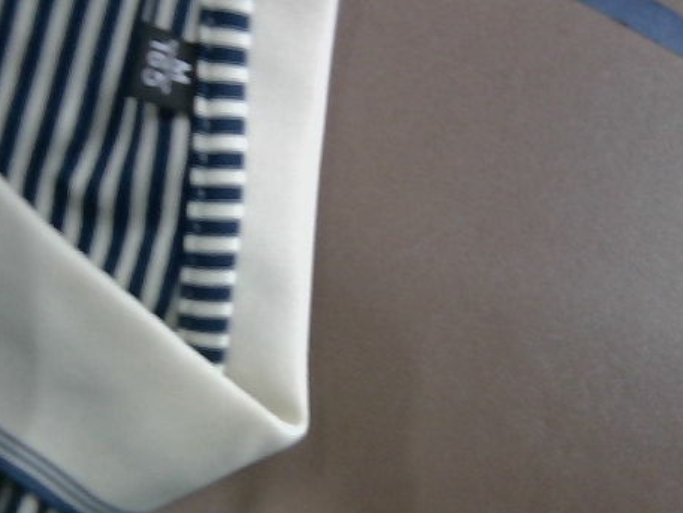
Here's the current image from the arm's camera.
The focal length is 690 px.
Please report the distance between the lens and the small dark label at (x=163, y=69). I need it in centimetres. 13.0 centimetres
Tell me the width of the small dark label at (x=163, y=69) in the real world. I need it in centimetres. 1.1 centimetres
